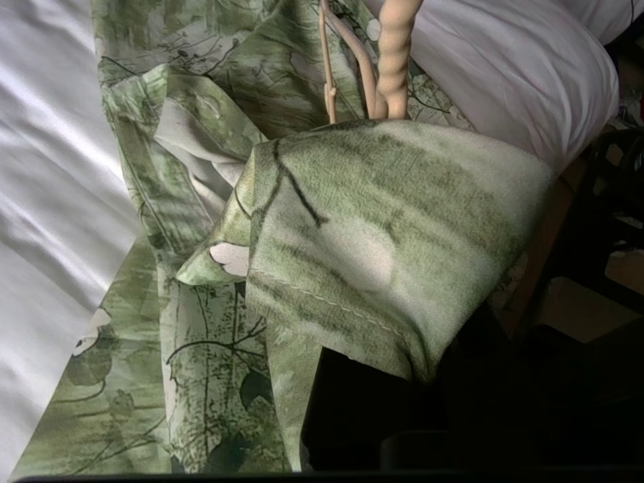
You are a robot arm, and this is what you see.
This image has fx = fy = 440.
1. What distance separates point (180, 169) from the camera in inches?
roughly 11.0 inches
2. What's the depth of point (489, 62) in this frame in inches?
roughly 17.4 inches
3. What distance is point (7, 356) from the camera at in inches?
roughly 10.5 inches
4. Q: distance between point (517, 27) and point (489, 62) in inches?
roughly 2.7 inches
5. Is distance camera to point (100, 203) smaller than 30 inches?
yes
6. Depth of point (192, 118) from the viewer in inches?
roughly 10.8 inches
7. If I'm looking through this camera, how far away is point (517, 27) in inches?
roughly 18.3 inches
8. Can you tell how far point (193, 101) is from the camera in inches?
roughly 10.9 inches
